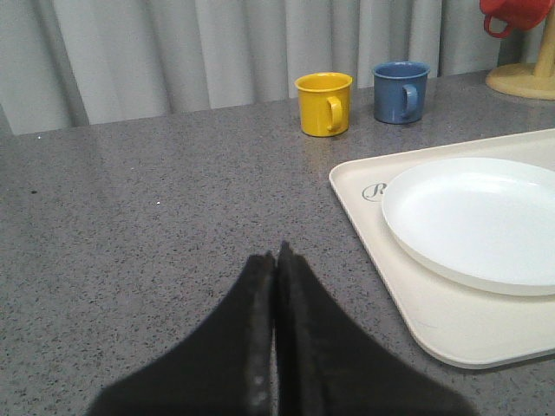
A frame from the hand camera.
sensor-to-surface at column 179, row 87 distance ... 72.2cm
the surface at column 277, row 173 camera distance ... 51.2cm
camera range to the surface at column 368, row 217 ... 41.5cm
